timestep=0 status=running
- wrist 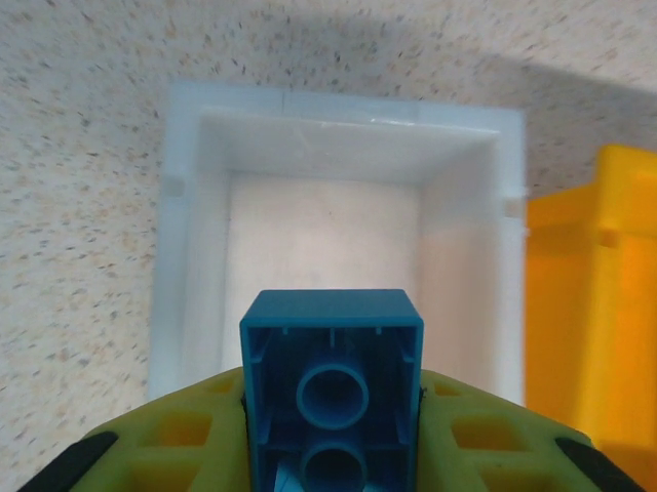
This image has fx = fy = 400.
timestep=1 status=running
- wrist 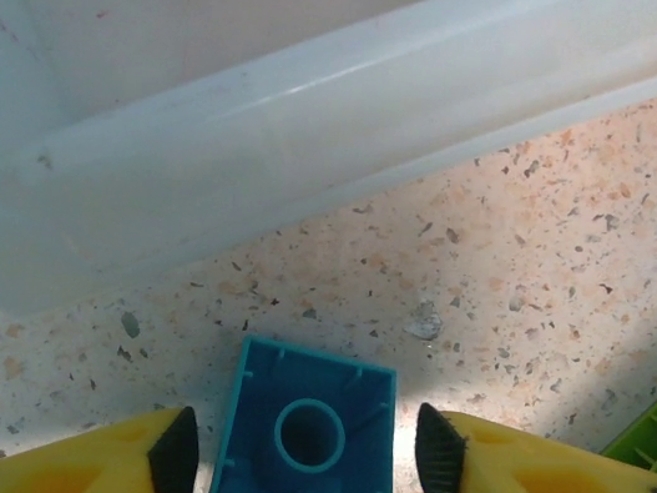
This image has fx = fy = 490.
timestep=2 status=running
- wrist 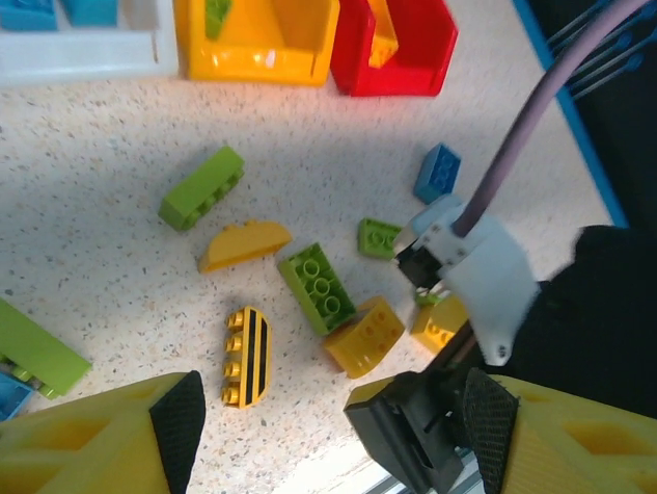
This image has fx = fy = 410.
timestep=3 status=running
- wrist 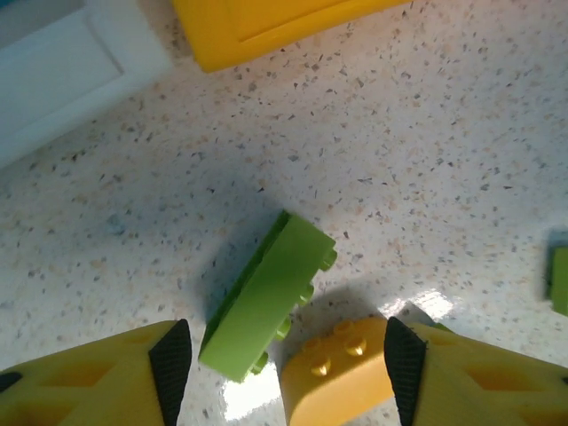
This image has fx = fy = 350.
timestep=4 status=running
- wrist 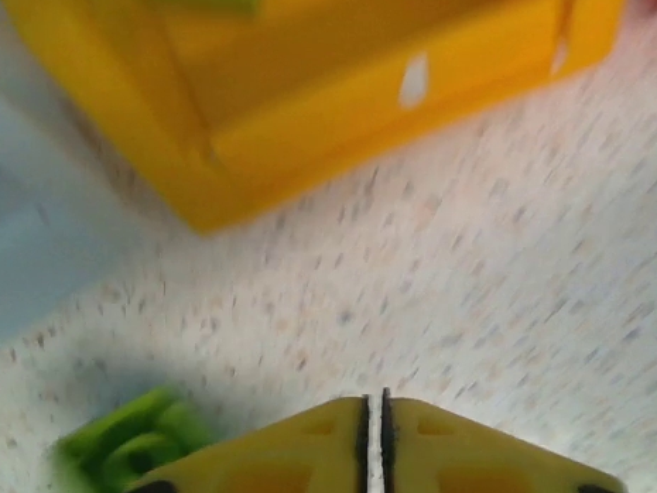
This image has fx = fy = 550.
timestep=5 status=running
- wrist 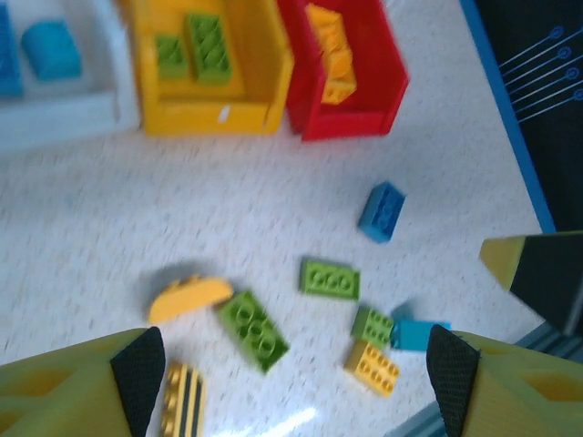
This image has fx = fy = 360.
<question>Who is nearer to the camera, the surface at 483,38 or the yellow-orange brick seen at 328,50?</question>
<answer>the yellow-orange brick seen at 328,50</answer>
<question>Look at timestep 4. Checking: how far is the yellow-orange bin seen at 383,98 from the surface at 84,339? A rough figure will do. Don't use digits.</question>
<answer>twelve centimetres</answer>
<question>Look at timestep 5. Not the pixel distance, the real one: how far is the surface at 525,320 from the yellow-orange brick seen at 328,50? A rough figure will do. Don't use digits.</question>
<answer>forty-six centimetres</answer>
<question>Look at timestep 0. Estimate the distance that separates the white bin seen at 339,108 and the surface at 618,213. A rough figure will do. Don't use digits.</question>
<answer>ten centimetres</answer>
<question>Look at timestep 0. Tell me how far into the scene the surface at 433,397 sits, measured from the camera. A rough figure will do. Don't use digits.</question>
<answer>seven centimetres</answer>
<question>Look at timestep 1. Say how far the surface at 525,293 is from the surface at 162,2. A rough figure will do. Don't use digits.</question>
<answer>ten centimetres</answer>
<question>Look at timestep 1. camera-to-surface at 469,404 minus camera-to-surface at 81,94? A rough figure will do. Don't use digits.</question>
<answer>two centimetres</answer>
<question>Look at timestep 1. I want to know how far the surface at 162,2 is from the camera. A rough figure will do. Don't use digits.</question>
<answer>nine centimetres</answer>
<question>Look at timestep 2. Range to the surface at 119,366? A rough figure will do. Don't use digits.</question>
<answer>twenty-five centimetres</answer>
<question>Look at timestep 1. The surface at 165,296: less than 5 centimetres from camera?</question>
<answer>no</answer>
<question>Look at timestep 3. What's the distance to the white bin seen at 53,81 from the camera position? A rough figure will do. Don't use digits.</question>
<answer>eleven centimetres</answer>
